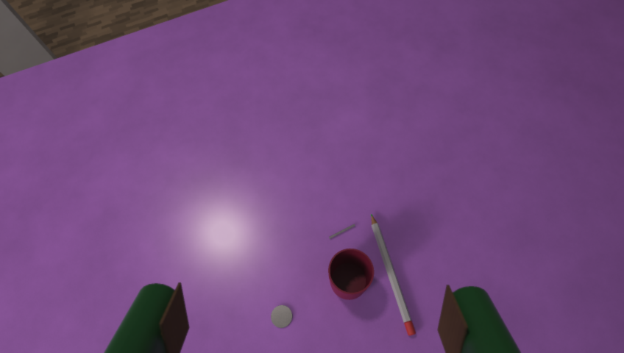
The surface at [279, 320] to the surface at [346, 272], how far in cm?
around 8 centimeters
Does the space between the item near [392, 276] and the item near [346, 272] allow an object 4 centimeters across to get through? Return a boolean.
false
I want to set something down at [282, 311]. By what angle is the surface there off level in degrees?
around 0°
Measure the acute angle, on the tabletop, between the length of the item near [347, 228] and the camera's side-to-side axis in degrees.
around 27°
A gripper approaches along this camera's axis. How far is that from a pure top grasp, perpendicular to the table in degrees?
around 26°
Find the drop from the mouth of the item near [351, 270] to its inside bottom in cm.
around 4 centimeters
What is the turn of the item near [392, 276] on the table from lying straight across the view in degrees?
around 76°
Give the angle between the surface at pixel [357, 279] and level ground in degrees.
around 0°
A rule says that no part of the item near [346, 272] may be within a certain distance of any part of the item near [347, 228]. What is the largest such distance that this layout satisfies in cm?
around 3 centimeters
